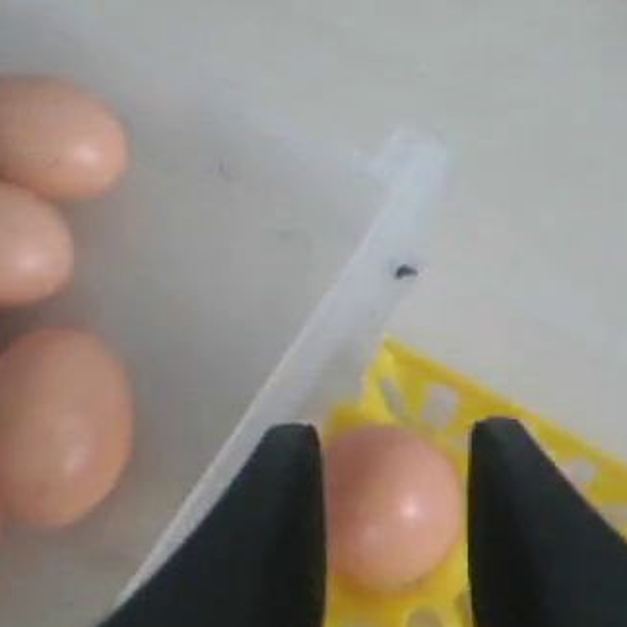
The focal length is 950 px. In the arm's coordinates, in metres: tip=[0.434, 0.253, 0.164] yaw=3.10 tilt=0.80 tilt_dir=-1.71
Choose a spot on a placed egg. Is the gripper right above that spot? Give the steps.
Placed egg: at (389, 501)
Spot straight below the gripper: (308, 600)
Error right in the image ≈ 0.015 m
Error up in the image ≈ 0.019 m
Image right, in the arm's axes = (cos(yaw), sin(yaw)) = (cos(3.10), sin(3.10)) = (-0.999, 0.042)
Image up, in the arm's axes = (-sin(yaw), cos(yaw)) = (-0.042, -0.999)
Move = error right · image right + error up · image up = 0.015 · (-0.999, 0.042) + 0.019 · (-0.042, -0.999) = (-0.016, -0.018) m
Goal = tip + move = (0.434, 0.253) + (-0.016, -0.018) = (0.418, 0.235) m
Distance to move = √((-0.016)² + (-0.018)²) = 0.024 m
Lined up (within 0.02 m)? 0.024 ≥ 0.02, so no
